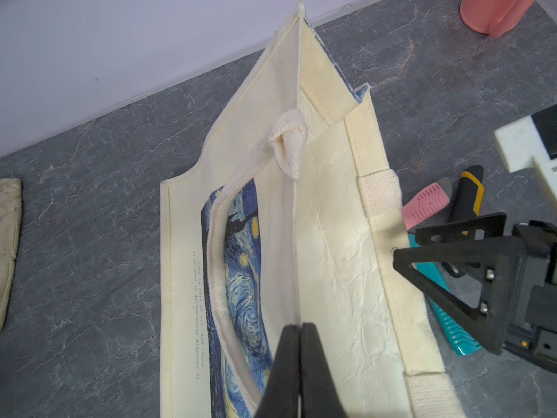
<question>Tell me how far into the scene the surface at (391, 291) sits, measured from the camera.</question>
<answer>19.2 centimetres.</answer>
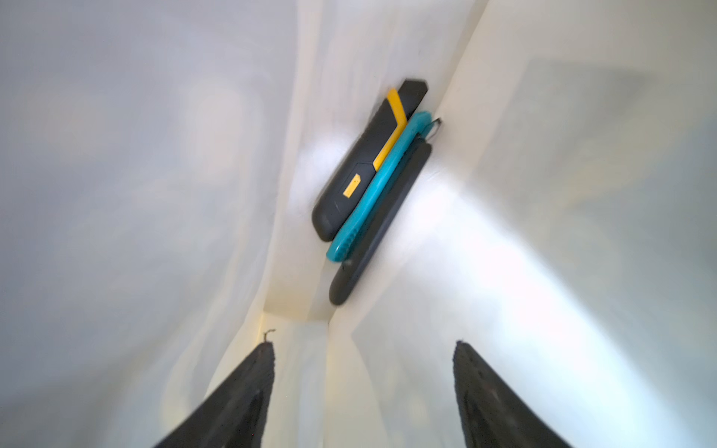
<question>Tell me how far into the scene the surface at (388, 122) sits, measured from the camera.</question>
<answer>23.7 centimetres.</answer>
